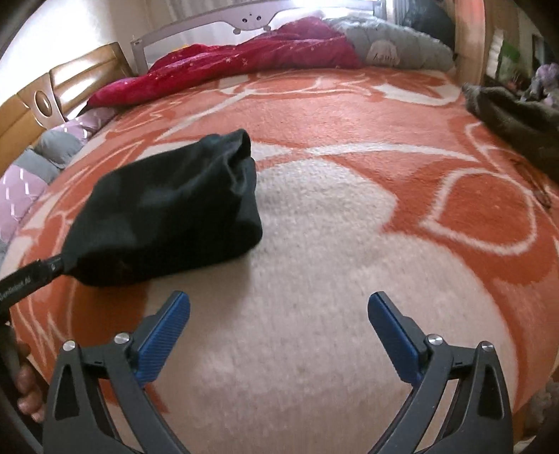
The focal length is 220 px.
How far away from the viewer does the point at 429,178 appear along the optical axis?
22.9cm

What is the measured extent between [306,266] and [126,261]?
0.165m

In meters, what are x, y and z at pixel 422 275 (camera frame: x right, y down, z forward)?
(0.120, 0.040, 0.152)

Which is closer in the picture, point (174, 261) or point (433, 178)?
point (174, 261)

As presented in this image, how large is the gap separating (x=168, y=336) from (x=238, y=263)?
110 mm

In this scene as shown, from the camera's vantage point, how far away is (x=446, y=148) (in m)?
0.271

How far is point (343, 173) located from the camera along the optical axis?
254 millimetres

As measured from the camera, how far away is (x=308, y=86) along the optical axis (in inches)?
20.27

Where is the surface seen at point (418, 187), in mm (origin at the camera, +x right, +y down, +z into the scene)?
(166, -47, 219)

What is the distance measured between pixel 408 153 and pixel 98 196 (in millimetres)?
422

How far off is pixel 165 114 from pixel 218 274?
2.080 feet

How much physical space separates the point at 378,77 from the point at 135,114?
0.964m

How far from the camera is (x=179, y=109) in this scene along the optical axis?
21.89 inches

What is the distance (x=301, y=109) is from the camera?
0.404 metres

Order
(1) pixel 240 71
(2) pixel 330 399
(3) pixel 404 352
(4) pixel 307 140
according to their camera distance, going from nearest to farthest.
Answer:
(3) pixel 404 352
(2) pixel 330 399
(4) pixel 307 140
(1) pixel 240 71

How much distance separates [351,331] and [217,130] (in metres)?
0.412

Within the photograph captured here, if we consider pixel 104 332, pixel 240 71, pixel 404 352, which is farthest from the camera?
pixel 240 71

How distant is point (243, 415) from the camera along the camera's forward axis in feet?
0.351

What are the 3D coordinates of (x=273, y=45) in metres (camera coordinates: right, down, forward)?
(-0.022, -0.743, 0.663)

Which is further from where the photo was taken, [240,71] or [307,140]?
[240,71]

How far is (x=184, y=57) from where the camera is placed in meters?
1.069

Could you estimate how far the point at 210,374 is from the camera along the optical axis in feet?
0.419

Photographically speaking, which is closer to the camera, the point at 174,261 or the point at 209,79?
the point at 174,261
